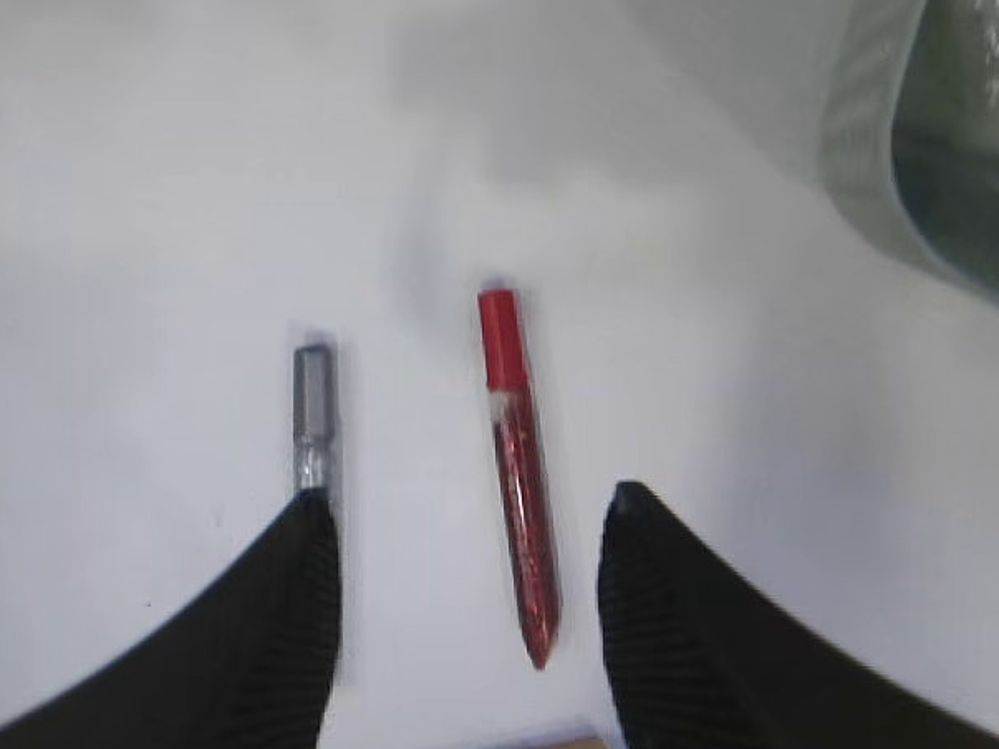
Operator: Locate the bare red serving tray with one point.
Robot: The camera can't see the bare red serving tray from here.
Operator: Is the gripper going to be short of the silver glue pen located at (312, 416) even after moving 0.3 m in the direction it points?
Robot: no
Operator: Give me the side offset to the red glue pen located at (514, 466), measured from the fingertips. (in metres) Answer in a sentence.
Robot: Lining my fingers up with the red glue pen located at (514, 466) takes a sideways move of 0.018 m right.
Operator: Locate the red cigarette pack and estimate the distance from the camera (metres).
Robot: There isn't a red cigarette pack in this view.
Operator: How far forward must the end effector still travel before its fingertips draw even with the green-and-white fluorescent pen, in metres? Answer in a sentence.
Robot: I can't tell, because I don't see any green-and-white fluorescent pen.
